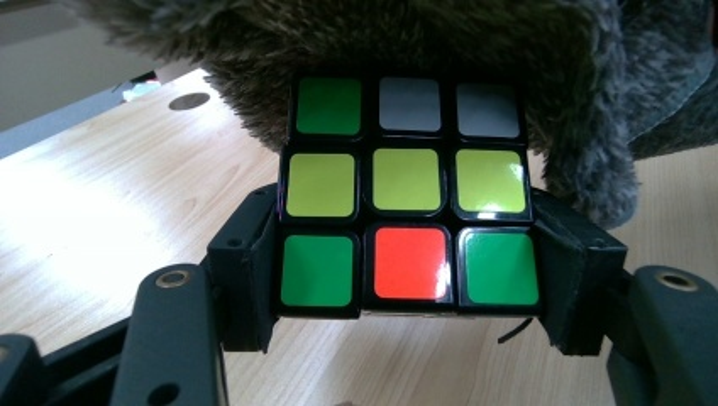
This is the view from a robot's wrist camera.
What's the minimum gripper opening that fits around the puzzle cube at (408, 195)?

About 5.8 centimetres.

